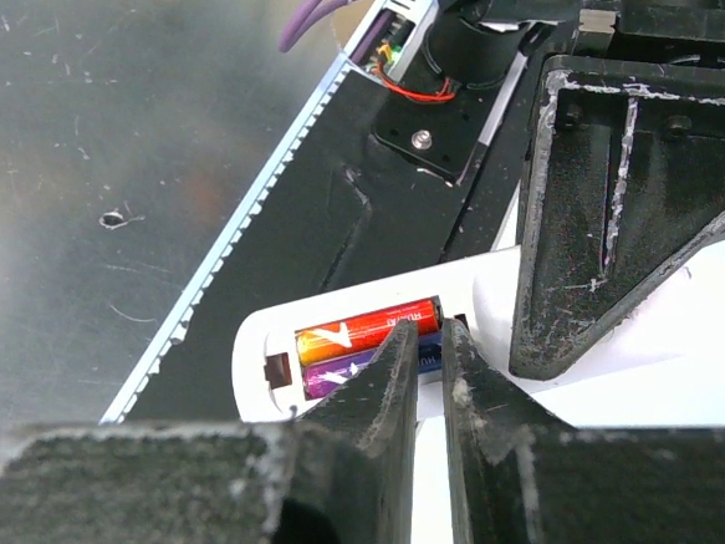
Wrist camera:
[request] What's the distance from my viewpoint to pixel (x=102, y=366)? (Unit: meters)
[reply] 0.309 meters
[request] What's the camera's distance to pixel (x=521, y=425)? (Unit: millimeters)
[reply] 75 millimeters
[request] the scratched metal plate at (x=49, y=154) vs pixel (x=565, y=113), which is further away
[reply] the scratched metal plate at (x=49, y=154)
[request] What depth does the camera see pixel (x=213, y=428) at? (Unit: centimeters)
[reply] 3.6 centimeters
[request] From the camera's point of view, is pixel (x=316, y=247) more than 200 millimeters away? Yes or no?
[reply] yes
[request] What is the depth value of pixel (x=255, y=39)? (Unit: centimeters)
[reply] 39.3 centimeters
